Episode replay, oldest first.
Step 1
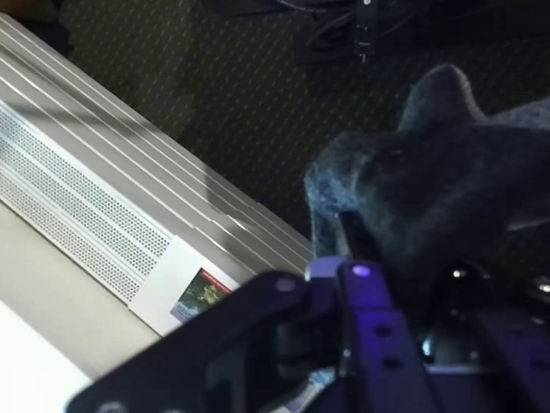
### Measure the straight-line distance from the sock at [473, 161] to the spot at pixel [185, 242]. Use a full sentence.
In the real scene, the sock at [473, 161] and the spot at pixel [185, 242] are separated by 58.2 centimeters, point to point.

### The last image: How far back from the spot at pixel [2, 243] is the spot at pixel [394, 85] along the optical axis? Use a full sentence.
Relative to the camera, the spot at pixel [394, 85] is deeper than the spot at pixel [2, 243] by 56.8 centimeters.

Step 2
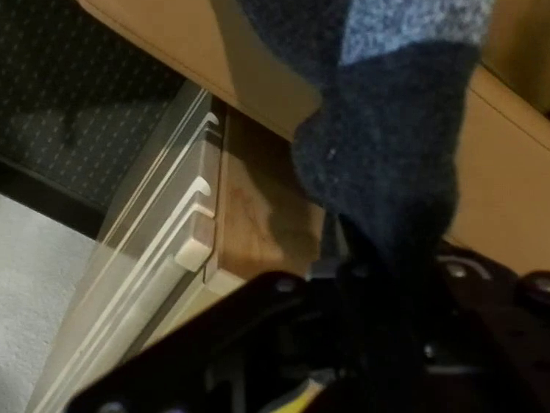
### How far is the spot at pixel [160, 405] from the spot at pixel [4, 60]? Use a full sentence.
Going straight from the spot at pixel [160, 405] to the spot at pixel [4, 60] covers 109.9 centimeters.

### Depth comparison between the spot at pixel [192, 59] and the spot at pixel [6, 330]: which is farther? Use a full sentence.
Of the spot at pixel [192, 59] and the spot at pixel [6, 330], the one with the larger depth is the spot at pixel [6, 330].

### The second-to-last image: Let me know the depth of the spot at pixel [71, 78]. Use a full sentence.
The scene depth at the spot at pixel [71, 78] is 106.5 centimeters.

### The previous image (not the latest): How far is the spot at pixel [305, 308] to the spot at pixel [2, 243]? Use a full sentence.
A straight line from the spot at pixel [305, 308] to the spot at pixel [2, 243] would be 64.8 centimeters long.

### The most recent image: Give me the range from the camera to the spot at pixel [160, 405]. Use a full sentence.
Seen from the camera, the spot at pixel [160, 405] lies at a depth of 8.7 centimeters.

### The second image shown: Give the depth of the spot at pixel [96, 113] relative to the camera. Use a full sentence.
From the lens, the spot at pixel [96, 113] is about 108.0 centimeters away.

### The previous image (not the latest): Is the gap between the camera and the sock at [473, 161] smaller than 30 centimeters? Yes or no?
Yes.

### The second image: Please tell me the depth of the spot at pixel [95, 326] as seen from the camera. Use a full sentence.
Relative to the camera, the spot at pixel [95, 326] sits at a depth of 53.7 centimeters.

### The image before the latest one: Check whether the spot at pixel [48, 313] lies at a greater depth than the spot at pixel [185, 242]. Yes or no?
No.

